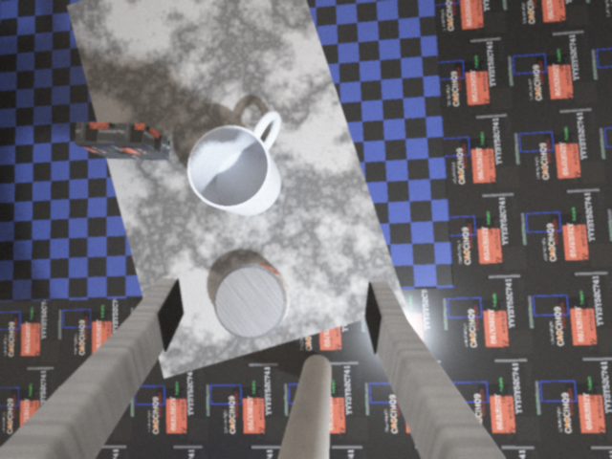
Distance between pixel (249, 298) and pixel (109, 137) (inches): 9
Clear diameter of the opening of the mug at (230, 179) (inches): 3
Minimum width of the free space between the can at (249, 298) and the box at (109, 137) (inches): 6
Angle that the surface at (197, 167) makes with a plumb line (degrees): 1
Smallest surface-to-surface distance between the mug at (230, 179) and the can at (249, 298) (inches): 2
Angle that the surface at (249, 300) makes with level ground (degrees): 0
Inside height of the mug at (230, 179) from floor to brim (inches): 3
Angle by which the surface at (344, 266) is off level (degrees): 0
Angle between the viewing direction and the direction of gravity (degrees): 6
